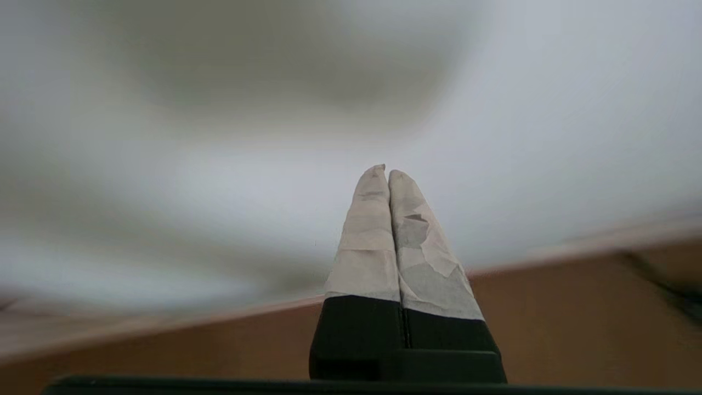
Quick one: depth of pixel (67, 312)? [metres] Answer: 0.412 m
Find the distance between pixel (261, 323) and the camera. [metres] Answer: 0.829 m
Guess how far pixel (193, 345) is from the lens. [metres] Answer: 0.784 m
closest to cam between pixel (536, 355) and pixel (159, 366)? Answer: Pixel (159, 366)
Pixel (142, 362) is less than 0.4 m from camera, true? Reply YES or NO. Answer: NO
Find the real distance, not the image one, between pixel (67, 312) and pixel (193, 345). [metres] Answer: 0.419 m
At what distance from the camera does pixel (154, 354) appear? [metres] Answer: 0.762 m
